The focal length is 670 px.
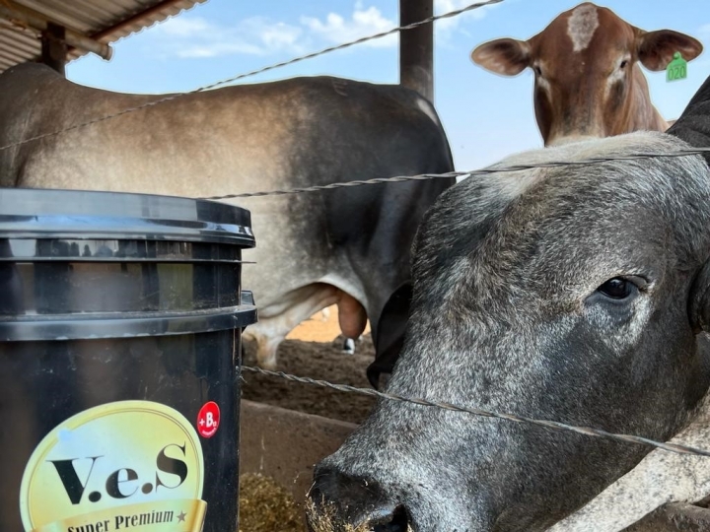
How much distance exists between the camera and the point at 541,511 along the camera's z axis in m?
1.35

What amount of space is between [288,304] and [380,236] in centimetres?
67

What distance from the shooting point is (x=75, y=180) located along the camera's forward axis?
3.16 metres

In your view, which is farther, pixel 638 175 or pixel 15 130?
pixel 15 130

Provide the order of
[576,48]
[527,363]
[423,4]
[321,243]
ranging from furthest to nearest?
[423,4]
[576,48]
[321,243]
[527,363]

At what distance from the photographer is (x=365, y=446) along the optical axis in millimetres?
1250

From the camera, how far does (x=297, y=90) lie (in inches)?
125

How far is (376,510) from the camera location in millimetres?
1116

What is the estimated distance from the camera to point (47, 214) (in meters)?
0.72

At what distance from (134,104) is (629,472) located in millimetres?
2714

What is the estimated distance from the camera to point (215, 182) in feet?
9.96

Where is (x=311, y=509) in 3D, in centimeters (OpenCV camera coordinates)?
(-8, 44, 121)

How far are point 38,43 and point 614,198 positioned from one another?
8555mm

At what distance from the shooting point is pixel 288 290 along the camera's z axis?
10.1 feet

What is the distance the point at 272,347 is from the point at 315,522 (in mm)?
2316

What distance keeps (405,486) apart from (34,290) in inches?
28.0

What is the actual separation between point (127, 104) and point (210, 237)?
9.08 feet

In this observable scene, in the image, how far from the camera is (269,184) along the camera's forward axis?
9.81 ft

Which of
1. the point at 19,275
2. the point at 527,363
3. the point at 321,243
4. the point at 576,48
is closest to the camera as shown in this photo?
the point at 19,275

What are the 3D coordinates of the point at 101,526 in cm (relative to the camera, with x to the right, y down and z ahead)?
(-28, 29, 73)

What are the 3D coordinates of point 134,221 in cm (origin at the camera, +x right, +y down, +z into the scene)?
(-25, -5, 77)

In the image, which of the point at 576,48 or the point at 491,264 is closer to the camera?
the point at 491,264

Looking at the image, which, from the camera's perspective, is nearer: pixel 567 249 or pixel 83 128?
pixel 567 249
